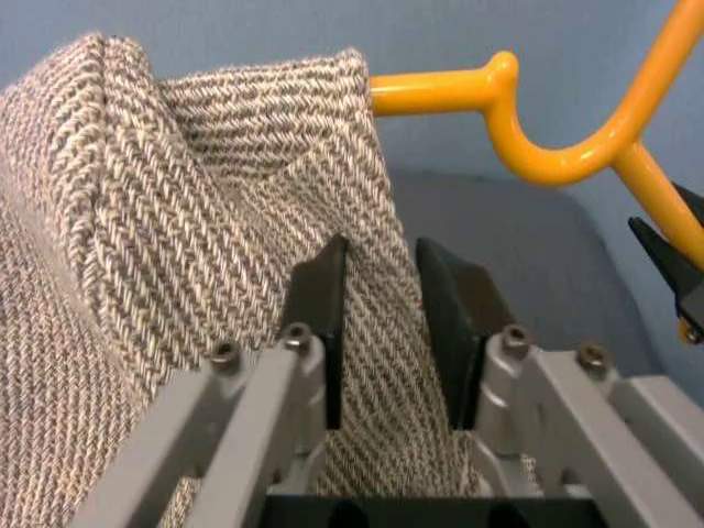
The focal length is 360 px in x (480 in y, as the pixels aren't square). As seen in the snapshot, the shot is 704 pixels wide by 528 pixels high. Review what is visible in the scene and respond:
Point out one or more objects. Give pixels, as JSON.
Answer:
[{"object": "garment", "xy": [220, 220]}]

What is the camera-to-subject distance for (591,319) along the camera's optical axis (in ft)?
1.514

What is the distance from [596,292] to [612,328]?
4.4 cm

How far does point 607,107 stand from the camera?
540mm

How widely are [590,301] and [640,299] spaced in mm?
76

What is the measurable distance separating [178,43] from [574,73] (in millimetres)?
561

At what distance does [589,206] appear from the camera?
22.66 inches

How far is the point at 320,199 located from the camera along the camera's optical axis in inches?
5.41

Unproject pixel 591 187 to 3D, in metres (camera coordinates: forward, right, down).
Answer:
(0.576, 0.393, -0.096)

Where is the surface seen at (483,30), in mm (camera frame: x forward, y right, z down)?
(474, 179, -237)

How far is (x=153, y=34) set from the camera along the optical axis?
48.0 centimetres

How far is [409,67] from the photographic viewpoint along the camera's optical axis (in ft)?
1.651

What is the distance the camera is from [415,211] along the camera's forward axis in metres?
0.554

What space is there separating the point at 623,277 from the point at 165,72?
0.690 m

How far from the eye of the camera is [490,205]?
22.43 inches
